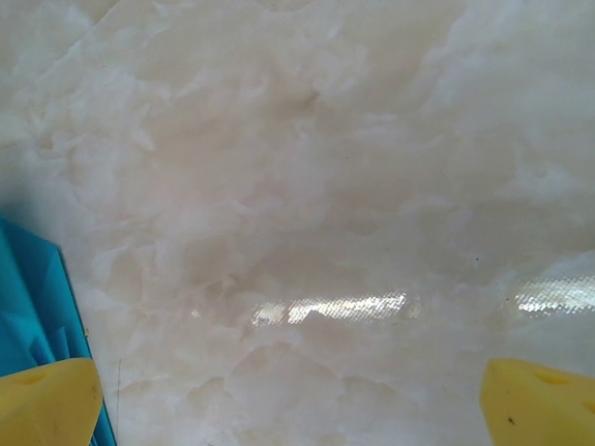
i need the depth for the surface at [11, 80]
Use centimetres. 23.9cm or so.
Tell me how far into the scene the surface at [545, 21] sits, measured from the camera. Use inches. Roughly 6.0in from the viewpoint.
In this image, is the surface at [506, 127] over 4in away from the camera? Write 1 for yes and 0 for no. 1
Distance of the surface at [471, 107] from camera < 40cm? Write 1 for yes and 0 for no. 1
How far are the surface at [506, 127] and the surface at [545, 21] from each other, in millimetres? Just about 43mm.
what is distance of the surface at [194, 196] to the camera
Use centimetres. It's 18.7cm away.
